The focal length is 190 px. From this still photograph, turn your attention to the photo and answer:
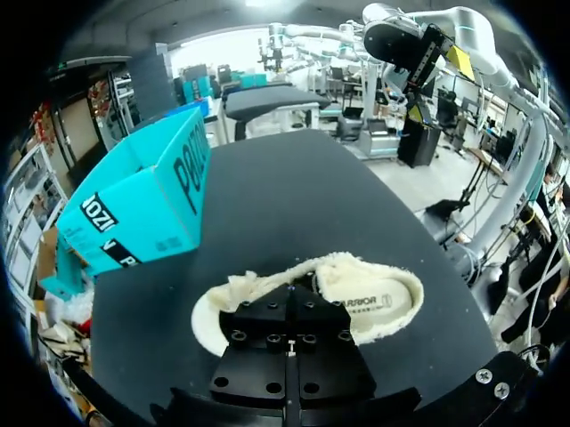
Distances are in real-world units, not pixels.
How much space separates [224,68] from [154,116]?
3573 millimetres

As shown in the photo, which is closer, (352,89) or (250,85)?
(250,85)

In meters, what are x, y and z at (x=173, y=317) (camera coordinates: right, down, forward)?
(-0.162, 0.137, 0.200)

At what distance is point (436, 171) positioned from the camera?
5.837 feet

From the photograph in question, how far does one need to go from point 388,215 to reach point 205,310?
0.326 meters

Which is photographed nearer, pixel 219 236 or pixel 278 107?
pixel 219 236

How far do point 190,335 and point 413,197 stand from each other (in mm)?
1815

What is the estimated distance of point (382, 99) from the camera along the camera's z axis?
1.810 metres

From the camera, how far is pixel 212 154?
52.6 cm

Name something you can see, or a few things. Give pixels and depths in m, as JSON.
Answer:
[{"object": "shoebox", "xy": [142, 209], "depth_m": 0.198}, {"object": "shoe", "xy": [378, 300], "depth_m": 0.184}]

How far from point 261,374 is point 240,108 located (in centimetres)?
123.6

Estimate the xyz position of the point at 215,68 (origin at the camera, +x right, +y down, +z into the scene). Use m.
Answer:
(-1.776, -3.637, 3.179)

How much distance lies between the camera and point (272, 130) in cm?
257.7

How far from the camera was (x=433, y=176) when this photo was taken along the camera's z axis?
1.689 meters

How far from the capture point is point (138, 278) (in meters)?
0.236

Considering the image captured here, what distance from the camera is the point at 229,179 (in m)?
0.419

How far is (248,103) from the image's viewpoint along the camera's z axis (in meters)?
1.105

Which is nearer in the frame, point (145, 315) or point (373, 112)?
point (145, 315)
